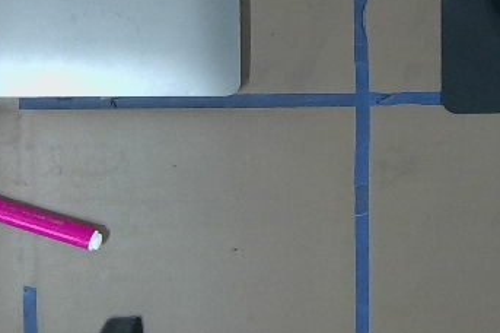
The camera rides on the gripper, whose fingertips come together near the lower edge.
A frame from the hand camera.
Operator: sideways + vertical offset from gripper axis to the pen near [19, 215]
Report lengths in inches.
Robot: Left by 8.4 inches, down by 2.9 inches
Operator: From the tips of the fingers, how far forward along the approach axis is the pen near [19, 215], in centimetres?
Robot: About 32.5 centimetres
